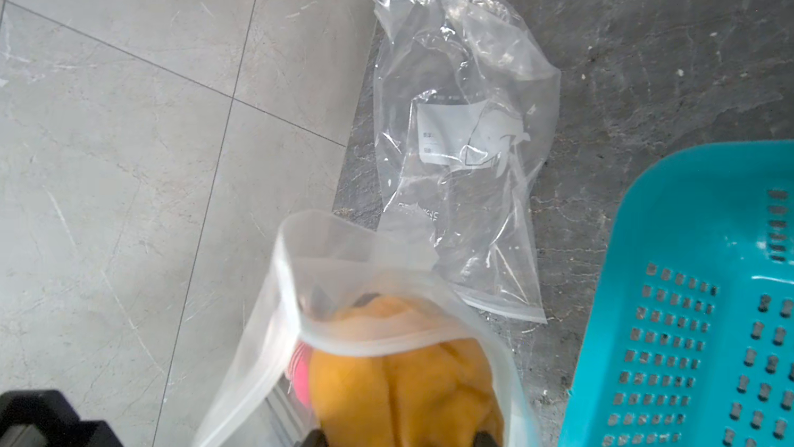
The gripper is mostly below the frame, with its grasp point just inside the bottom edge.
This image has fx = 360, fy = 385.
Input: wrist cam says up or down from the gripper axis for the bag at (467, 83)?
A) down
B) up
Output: B) up
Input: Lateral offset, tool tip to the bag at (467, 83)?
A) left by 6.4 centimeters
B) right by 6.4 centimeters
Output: B) right by 6.4 centimeters
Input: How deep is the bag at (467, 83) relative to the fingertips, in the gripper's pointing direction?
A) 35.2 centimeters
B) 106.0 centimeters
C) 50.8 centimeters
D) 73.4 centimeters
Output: A) 35.2 centimeters
